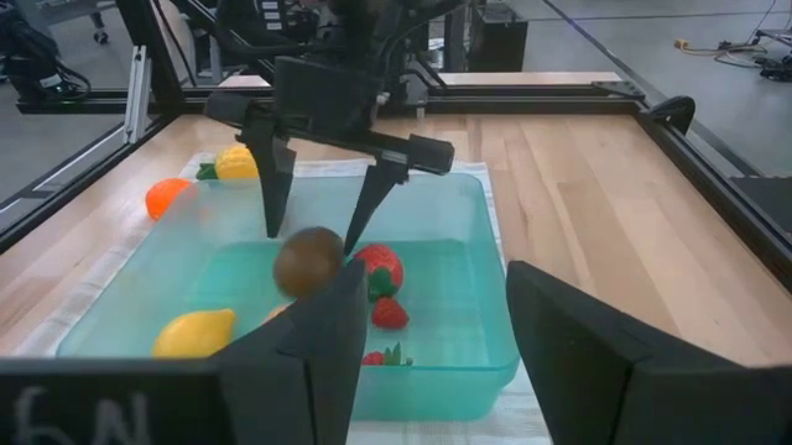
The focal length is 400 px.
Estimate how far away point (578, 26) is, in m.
4.261
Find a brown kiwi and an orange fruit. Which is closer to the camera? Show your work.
Brown kiwi: pixel (309, 261), depth ~ 30.2 cm
Orange fruit: pixel (157, 190), depth ~ 40.1 cm
Compare the depths: 30.2 < 40.1
Closer to the camera: brown kiwi
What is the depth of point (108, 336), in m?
0.251
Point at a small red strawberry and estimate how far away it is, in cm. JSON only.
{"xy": [389, 314], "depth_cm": 29.1}
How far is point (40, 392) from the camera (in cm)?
3.5
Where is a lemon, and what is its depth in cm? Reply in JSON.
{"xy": [196, 334], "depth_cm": 25.5}
